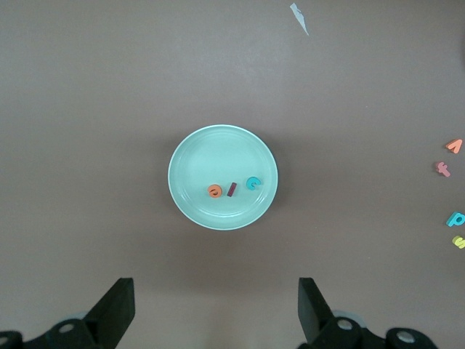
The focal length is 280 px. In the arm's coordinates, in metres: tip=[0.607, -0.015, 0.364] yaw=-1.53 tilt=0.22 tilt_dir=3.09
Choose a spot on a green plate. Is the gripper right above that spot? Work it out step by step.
Green plate: at (221, 155)
Going straight down, the gripper lands at: (232, 149)
Gap right in the image ≈ -0.020 m
Gap up in the image ≈ -0.011 m
Image right, in the arm's axes = (cos(yaw), sin(yaw)) = (cos(-1.53), sin(-1.53)) = (0.041, -0.999)
Image up, in the arm's axes = (-sin(yaw), cos(yaw)) = (0.999, 0.041)
Move = gap right × image right + gap up × image up = -0.020 × (0.041, -0.999) + (-0.011) × (0.999, 0.041) = (-0.012, 0.020) m
Goal = tip + move = (0.607, -0.015) + (-0.012, 0.020) = (0.595, 0.005) m
Distance to move = √((-0.012)² + 0.020²) = 0.023 m
Lined up (within 0.02 m)? 0.023 ≥ 0.02, so no
